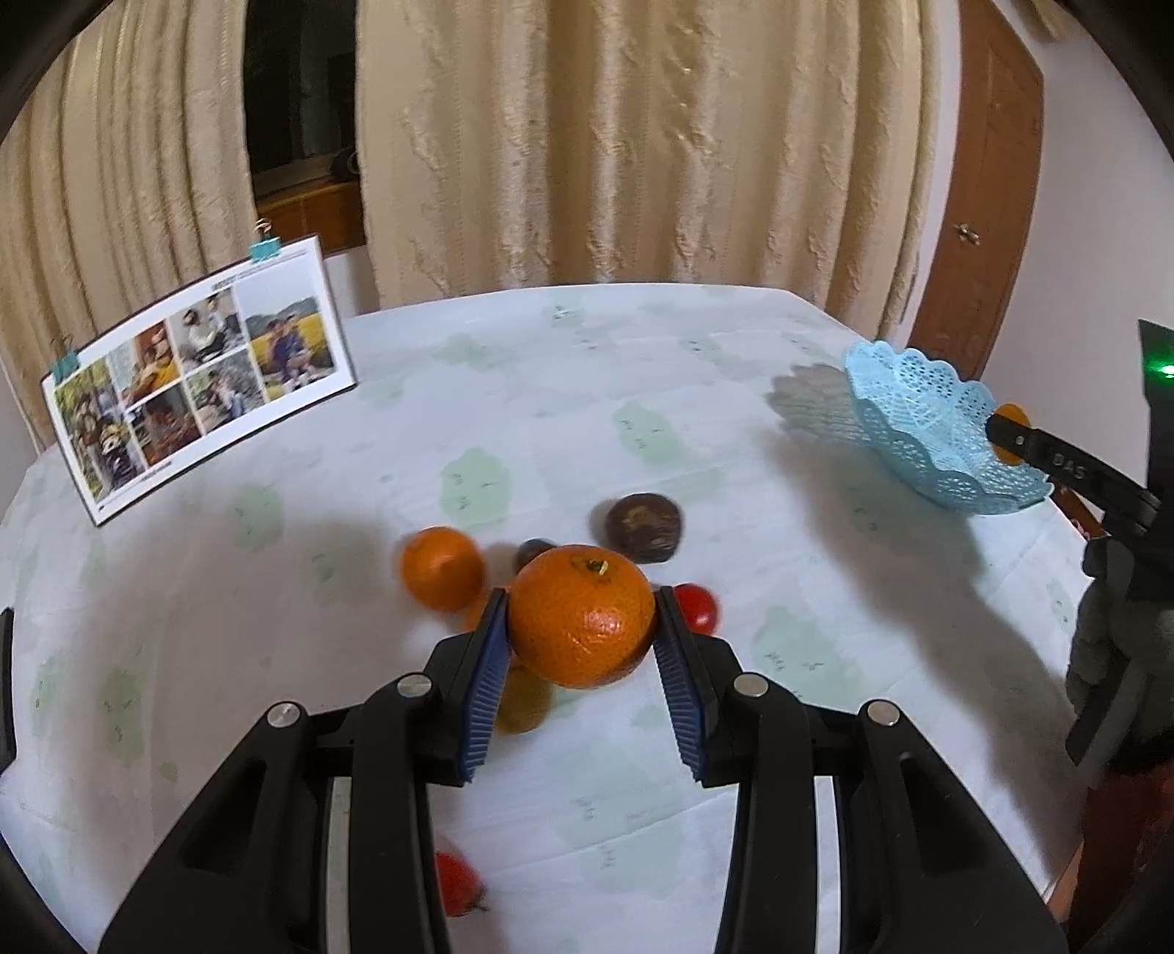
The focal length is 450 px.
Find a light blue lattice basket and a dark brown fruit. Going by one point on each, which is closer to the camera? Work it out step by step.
Light blue lattice basket: at (919, 415), depth ≈ 34.1 cm
Dark brown fruit: at (642, 521), depth ≈ 22.4 cm
Depths: 22.4 < 34.1
Closer: dark brown fruit
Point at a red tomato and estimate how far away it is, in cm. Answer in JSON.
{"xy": [698, 607], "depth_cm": 18.4}
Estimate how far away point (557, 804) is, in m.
0.142
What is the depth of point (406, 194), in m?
0.519
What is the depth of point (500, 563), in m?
0.227
